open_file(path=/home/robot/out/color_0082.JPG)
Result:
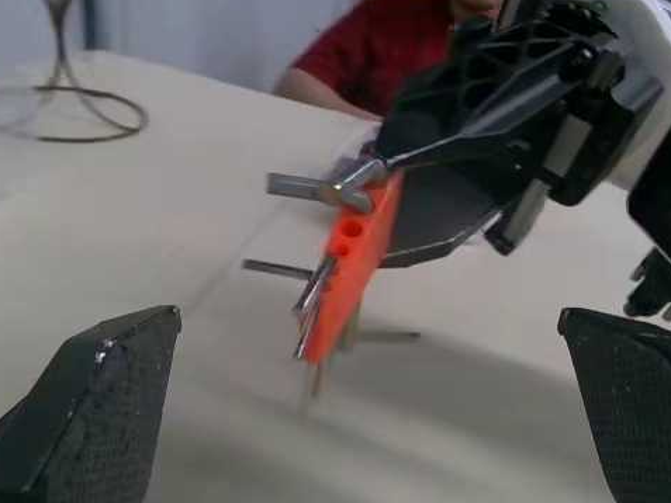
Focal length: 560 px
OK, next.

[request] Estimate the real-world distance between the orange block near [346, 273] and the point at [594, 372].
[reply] 5 cm.
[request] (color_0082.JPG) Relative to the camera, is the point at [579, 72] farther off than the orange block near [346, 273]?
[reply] Yes.
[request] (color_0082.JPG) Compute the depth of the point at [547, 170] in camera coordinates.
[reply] 16 cm.
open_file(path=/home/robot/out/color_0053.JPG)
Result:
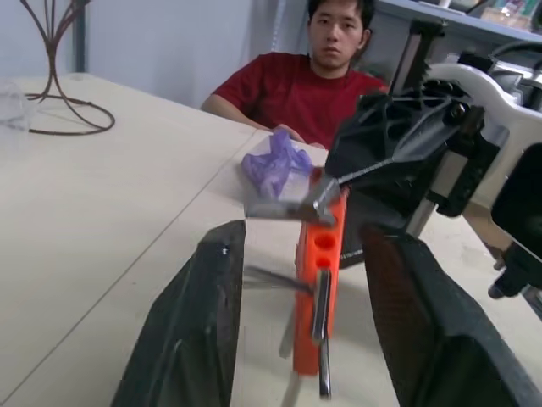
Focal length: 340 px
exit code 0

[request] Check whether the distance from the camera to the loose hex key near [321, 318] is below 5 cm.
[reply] No.
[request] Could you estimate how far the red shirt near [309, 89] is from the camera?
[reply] 98 cm.
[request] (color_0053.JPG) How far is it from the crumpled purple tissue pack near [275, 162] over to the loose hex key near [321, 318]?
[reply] 32 cm.
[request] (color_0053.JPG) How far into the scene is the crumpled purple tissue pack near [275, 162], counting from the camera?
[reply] 41 cm.
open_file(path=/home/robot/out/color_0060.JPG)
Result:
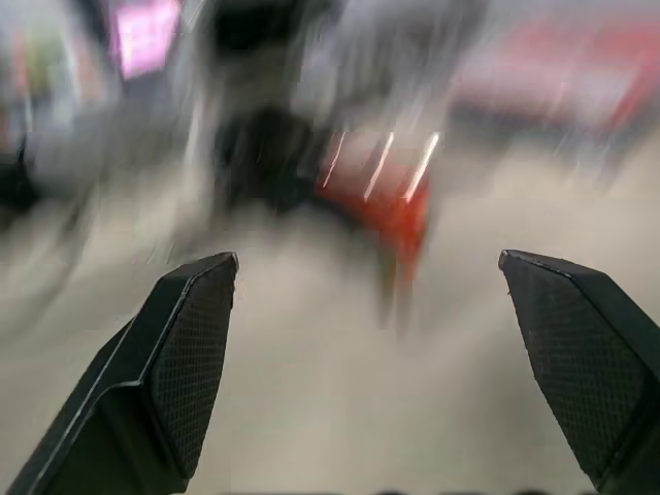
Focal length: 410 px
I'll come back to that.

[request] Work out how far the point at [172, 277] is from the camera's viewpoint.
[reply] 8 cm.
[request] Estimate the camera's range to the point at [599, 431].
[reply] 7 cm.
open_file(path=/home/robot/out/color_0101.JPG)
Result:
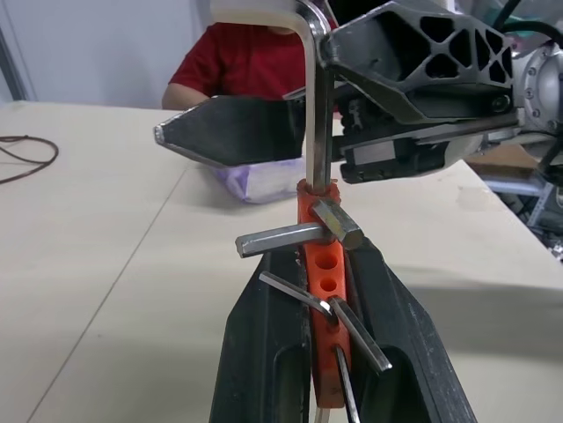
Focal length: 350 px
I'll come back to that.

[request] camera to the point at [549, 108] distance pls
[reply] 20 cm.
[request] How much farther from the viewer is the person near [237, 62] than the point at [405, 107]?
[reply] 83 cm.
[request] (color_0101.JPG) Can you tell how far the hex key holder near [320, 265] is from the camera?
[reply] 8 cm.
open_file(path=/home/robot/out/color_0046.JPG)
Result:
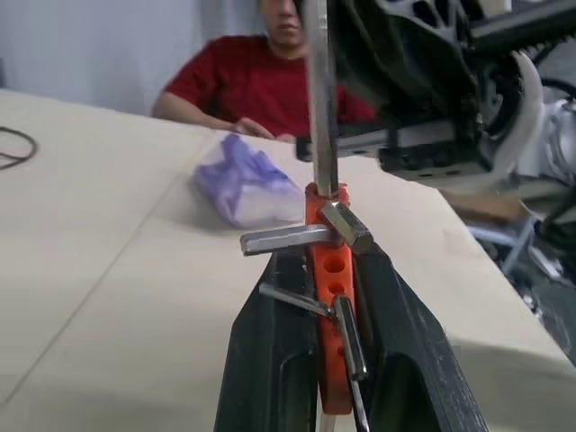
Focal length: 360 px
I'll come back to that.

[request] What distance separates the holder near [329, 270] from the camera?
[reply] 8 cm.
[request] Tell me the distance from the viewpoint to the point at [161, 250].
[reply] 32 cm.
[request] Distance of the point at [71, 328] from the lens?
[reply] 23 cm.
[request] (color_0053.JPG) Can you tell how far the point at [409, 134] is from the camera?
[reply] 11 cm.
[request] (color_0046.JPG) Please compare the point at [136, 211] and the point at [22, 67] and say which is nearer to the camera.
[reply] The point at [136, 211].
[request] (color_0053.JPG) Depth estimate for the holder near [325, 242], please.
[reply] 10 cm.
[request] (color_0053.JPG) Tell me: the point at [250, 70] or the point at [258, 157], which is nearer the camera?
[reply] The point at [258, 157].
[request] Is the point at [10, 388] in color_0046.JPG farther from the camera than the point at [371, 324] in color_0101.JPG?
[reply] Yes.
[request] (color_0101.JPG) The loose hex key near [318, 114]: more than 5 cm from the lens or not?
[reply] Yes.
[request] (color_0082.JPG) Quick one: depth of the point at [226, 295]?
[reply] 33 cm.
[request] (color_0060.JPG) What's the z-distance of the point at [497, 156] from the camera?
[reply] 39 cm.
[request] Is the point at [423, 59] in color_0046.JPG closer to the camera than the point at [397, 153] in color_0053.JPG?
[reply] Yes.
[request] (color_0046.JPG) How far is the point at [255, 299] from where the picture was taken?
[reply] 7 cm.
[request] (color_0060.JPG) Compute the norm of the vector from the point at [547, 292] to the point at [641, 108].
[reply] 38 cm.
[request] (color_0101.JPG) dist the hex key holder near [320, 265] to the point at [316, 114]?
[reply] 3 cm.
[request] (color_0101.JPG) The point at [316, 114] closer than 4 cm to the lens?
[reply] No.
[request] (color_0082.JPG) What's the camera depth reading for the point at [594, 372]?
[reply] 9 cm.
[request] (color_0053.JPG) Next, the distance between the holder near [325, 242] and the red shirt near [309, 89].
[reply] 95 cm.
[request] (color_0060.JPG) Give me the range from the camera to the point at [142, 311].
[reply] 7 cm.
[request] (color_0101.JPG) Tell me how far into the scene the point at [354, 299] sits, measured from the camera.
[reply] 7 cm.
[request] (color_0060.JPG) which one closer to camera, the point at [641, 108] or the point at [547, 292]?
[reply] The point at [547, 292].
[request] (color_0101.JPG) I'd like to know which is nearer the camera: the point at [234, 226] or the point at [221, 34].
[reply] The point at [234, 226].
